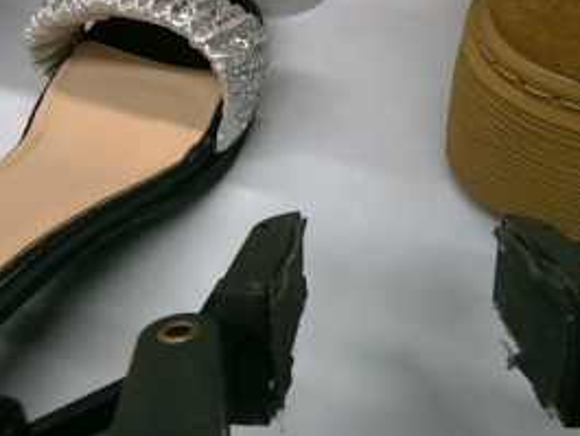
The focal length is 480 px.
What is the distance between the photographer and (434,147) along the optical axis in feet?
0.545

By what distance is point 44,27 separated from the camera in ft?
0.608

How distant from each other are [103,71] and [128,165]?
60 millimetres

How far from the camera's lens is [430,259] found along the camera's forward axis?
0.141 m

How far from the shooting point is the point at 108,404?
0.068 m

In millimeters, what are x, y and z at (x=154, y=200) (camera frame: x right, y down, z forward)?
(-41, -5, 153)

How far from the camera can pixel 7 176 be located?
15.3cm

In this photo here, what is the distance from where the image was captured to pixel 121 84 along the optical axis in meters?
0.191

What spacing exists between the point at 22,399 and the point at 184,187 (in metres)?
0.074

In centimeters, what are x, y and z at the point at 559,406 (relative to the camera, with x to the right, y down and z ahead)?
(4.1, 2.9, 6.7)

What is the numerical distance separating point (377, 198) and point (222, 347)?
0.323ft

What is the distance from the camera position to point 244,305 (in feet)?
0.237

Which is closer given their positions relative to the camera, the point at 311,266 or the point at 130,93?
the point at 311,266

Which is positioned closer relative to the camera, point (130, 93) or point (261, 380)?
point (261, 380)

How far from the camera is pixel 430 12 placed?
21.1cm

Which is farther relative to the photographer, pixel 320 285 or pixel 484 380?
pixel 320 285

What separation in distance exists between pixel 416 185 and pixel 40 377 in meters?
0.127
